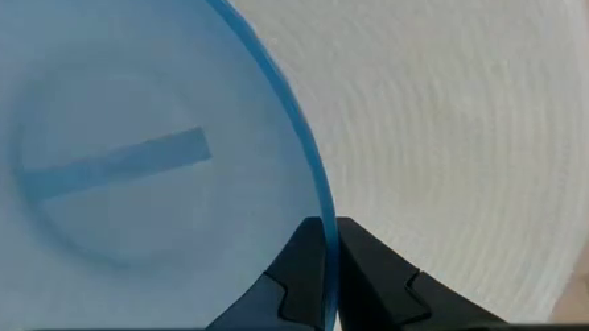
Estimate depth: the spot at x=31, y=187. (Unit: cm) 16.5 cm.
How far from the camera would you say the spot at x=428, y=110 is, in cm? 18.4 cm.
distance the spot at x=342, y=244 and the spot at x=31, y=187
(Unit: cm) 13.4 cm.
